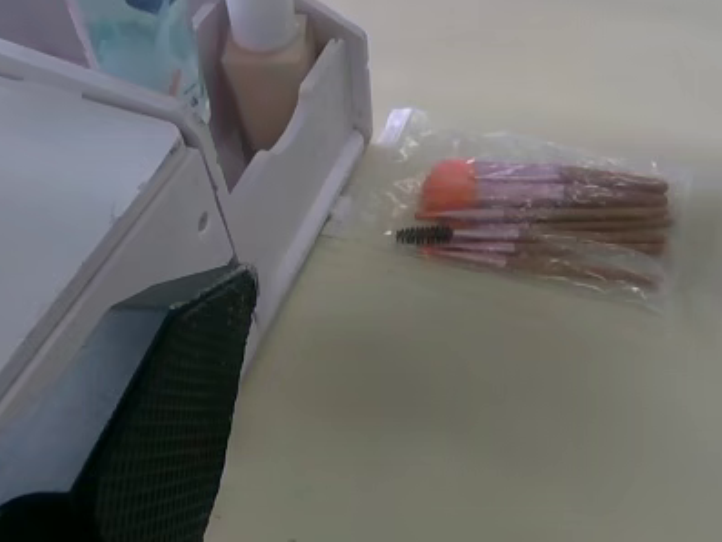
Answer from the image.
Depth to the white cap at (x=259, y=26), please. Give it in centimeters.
approx. 26.0 cm
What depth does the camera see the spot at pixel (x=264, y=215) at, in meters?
approx. 0.262 m
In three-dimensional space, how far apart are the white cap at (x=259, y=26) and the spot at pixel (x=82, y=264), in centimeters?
approx. 13.0 cm
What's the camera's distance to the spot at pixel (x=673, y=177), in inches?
approx. 12.3 in
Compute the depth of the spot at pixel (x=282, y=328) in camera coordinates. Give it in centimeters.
approx. 28.9 cm
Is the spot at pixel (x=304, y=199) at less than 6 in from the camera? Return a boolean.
false
